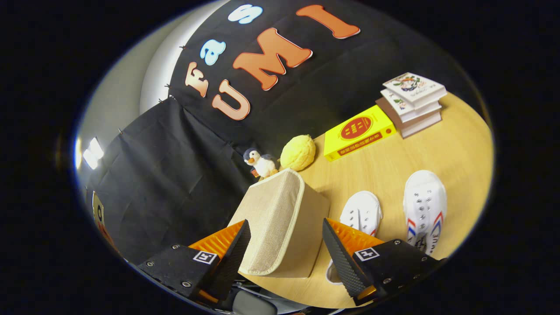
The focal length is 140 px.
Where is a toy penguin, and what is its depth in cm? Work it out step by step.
Pixel: (263, 162)
Opposite edges: (253, 166), (271, 155)
Apparent size = √((271 − 253)² + (166 − 155)²) = 21 px
Real size ≈ 12.0 cm
Depth = focal length × real size ÷ apparent size = 140 × 12.0 ÷ 21 = 80.0 cm
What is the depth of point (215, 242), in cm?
8.7
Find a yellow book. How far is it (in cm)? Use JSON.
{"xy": [368, 127], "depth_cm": 40.2}
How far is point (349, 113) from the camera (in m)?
0.640
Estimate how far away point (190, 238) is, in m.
0.766
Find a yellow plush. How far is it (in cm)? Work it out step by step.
Pixel: (298, 151)
Opposite edges: (283, 149), (314, 155)
Apparent size = √((314 − 283)² + (155 − 149)²) = 32 px
Real size ≈ 12.9 cm
Depth = focal length × real size ÷ apparent size = 140 × 12.9 ÷ 32 = 56.4 cm
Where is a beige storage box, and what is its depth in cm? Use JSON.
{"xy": [285, 209], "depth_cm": 24.9}
